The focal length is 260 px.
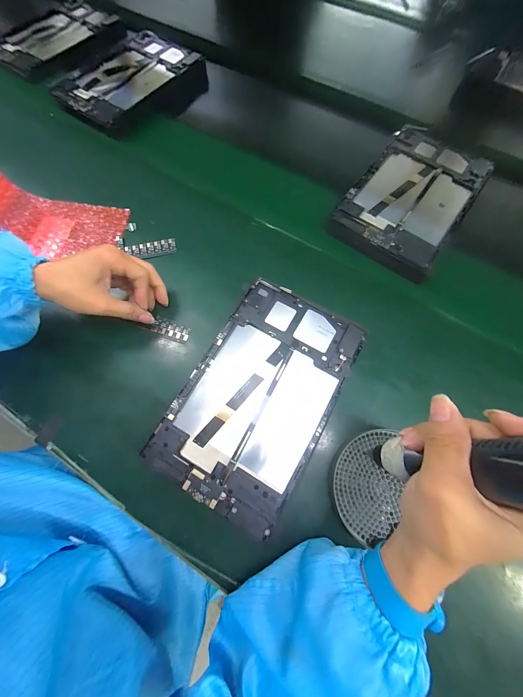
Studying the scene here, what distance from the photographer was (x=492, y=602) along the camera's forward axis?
263mm

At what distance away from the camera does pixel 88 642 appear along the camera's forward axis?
8.43 inches

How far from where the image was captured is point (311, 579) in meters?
0.20

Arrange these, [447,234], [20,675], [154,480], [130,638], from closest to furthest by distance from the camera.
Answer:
[20,675]
[130,638]
[154,480]
[447,234]

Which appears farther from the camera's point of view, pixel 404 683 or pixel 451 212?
pixel 451 212

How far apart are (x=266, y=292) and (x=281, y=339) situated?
6.2cm

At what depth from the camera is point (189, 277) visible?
362mm

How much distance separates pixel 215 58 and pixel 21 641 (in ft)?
2.84

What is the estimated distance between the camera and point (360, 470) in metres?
0.28

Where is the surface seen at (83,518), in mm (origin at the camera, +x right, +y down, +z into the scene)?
(-196, 187, 288)

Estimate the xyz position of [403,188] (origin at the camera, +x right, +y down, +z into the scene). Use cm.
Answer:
(20.8, -23.5, 38.3)

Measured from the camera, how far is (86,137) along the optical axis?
0.44 metres

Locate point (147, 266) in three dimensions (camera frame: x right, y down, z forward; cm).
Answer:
(-13.2, -9.5, 30.3)

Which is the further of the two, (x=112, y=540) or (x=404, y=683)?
(x=112, y=540)

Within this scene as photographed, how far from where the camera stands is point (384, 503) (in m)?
0.27

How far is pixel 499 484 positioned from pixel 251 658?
0.779ft

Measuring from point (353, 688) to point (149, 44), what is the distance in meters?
0.89

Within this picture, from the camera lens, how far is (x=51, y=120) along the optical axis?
0.44 metres

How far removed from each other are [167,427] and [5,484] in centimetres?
13.6

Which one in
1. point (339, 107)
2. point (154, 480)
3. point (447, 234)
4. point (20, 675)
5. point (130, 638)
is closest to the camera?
point (20, 675)

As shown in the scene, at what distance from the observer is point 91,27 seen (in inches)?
21.19

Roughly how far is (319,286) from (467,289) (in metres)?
0.19

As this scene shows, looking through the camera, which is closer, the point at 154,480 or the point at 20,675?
the point at 20,675
